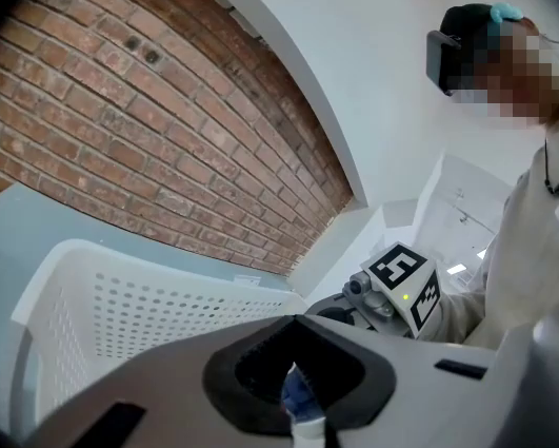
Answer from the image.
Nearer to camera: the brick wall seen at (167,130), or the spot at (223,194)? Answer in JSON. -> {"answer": "brick wall seen at (167,130)"}
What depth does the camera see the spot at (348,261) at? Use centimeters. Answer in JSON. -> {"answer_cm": 98.1}
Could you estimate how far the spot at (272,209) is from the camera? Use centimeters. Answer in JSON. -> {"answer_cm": 68.9}
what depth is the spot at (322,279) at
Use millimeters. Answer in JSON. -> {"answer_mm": 894}
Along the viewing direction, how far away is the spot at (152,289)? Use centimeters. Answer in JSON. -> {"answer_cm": 12.7}
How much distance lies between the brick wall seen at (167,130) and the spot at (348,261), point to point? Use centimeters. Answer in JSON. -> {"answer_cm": 111.3}
